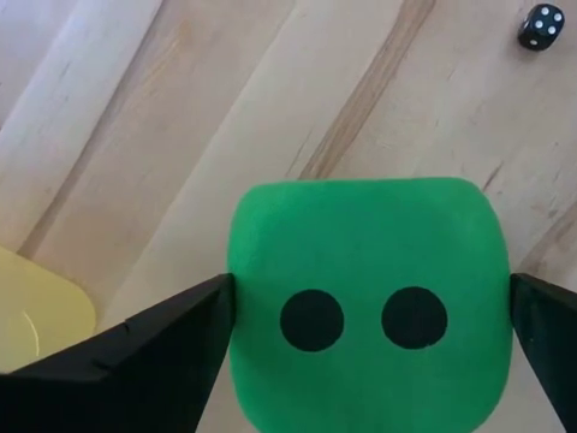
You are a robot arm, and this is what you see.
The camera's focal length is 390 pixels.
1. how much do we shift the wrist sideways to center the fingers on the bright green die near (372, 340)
0.001 metres to the left
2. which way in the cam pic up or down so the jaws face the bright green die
down
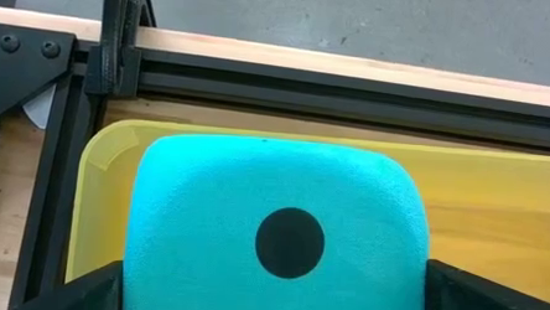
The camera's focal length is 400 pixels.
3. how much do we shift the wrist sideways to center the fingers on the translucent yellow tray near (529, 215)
0.147 metres to the right
